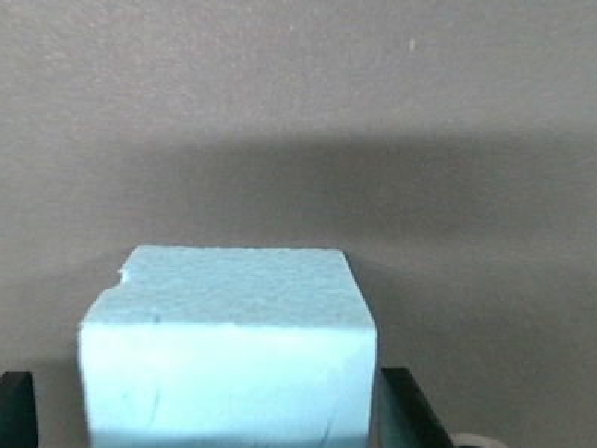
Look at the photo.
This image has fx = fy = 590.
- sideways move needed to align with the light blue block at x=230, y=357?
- 0.007m to the right
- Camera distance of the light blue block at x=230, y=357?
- About 0.110m
